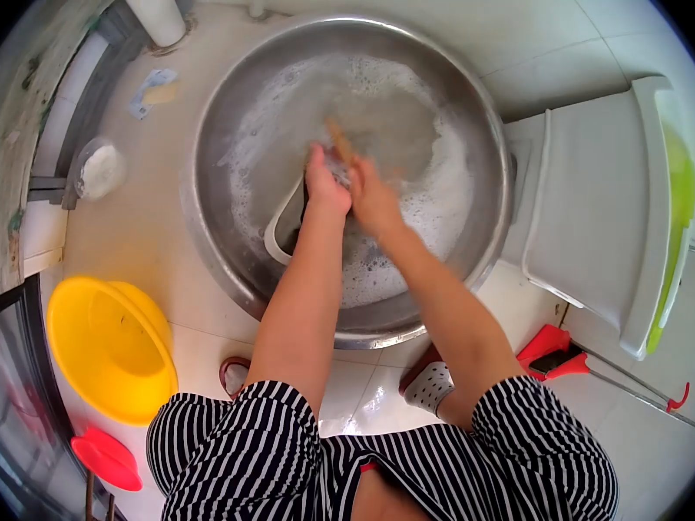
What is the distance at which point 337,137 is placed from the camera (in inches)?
16.53

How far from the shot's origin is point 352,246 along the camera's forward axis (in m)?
0.482

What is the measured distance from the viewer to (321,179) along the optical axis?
1.253 ft

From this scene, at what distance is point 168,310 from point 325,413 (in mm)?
452

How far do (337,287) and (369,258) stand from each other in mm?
164

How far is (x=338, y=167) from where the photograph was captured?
0.416m

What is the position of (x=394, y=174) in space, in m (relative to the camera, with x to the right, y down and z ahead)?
(0.086, -0.157, 0.466)

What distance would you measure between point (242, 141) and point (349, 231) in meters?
0.248

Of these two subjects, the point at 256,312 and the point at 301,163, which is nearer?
the point at 256,312

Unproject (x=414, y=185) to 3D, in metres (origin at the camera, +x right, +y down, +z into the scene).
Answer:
(0.125, -0.142, 0.478)

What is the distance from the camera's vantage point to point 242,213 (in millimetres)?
416

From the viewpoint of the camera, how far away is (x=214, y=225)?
0.345 m

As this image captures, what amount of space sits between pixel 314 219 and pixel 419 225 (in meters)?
0.224

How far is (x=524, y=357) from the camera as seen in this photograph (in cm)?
72.1

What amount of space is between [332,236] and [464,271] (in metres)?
0.301

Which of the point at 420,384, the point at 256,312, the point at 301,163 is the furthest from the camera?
the point at 420,384

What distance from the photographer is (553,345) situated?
696 millimetres

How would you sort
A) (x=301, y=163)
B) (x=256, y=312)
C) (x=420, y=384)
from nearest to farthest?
(x=256, y=312) < (x=301, y=163) < (x=420, y=384)

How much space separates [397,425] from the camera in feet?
2.018

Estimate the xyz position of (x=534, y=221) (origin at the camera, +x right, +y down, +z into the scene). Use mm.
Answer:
(335, -72, 388)

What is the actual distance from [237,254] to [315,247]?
0.448ft
